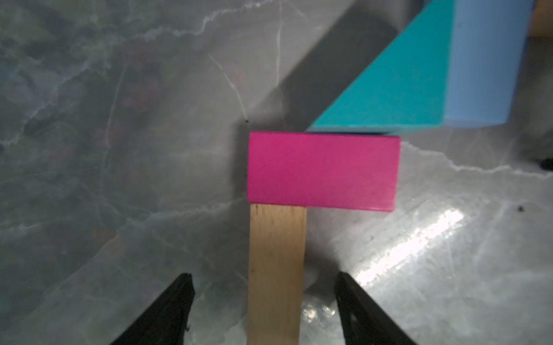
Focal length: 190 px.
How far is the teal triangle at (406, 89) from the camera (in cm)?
5.8
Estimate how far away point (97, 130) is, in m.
0.105
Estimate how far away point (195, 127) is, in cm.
9.9
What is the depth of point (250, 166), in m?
0.077
